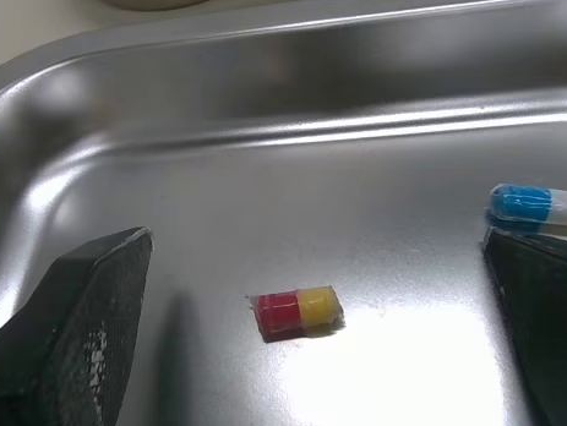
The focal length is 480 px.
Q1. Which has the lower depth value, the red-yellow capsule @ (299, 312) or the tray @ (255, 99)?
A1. red-yellow capsule

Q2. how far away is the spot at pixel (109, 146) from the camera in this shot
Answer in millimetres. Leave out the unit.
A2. 136

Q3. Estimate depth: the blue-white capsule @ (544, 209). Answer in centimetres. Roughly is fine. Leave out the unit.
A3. 10

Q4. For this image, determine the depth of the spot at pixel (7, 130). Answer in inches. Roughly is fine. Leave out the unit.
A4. 5

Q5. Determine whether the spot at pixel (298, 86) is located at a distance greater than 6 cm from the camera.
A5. yep

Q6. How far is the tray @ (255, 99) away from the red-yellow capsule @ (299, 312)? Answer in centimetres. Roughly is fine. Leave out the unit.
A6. 6

